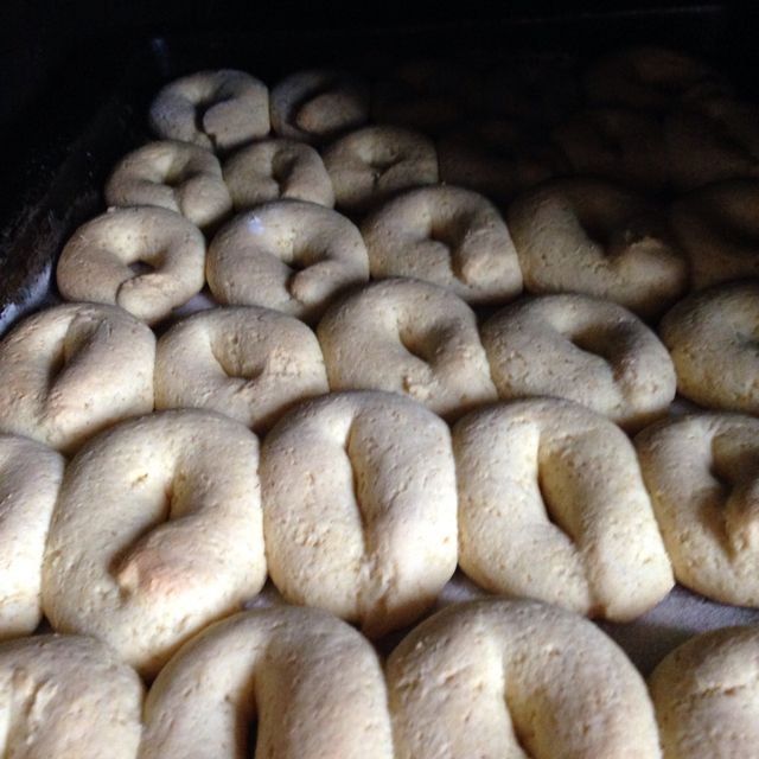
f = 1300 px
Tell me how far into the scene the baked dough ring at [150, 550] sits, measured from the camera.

roughly 12.3 inches

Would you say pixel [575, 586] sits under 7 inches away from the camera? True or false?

false

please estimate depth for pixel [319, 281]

roughly 16.1 inches

